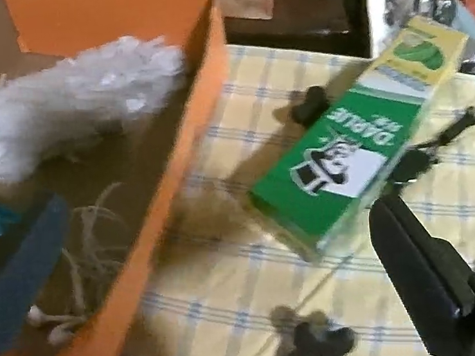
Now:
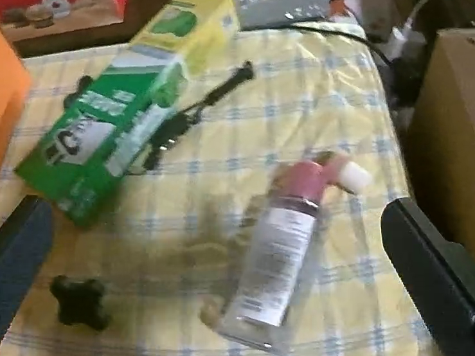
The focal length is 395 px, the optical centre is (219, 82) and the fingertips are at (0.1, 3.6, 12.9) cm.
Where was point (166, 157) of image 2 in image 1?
[401, 194]
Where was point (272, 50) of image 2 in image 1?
out of view
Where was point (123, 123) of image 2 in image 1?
[390, 155]
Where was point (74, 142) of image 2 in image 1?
[336, 169]
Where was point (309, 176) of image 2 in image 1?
out of view
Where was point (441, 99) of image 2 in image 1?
out of view
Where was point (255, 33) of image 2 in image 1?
[470, 78]
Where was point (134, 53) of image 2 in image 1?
[383, 75]
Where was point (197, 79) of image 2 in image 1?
[428, 115]
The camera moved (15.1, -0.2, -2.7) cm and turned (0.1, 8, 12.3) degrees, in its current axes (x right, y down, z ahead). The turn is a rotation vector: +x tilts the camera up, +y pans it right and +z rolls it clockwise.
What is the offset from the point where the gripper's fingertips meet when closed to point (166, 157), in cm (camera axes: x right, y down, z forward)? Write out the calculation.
Same point in image 1: (401, 194)
Lens distortion: too large to triangulate
Estimated depth ≈ 30.1 cm
Right of the camera = (x - centre x) * depth / focal length = (166 - 219) * 30.1 / 395 = -4.0 cm
Down from the camera = (y - centre y) * depth / focal length = (157 - 82) * 30.1 / 395 = 5.7 cm
From the fingertips = (right, down, depth) - fingertips = (-4.0, 5.7, 30.1) - (0.1, 3.6, 12.9) = (-4.1, 2.1, 17.2) cm
Between the fingers? no
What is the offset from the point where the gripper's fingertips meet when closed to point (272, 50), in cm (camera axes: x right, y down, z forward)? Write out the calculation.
Same point in image 1: out of view, so can't triangulate
Estimated depth ≈ 36.3 cm
Right of the camera = (x - centre x) * depth / focal length = (272 - 219) * 36.3 / 395 = 4.9 cm
Down from the camera = (y - centre y) * depth / focal length = (50 - 82) * 36.3 / 395 = -2.9 cm
From the fingertips = (right, down, depth) - fingertips = (4.9, -2.9, 36.3) - (0.1, 3.6, 12.9) = (4.8, -6.5, 23.4) cm
Between the fingers? no
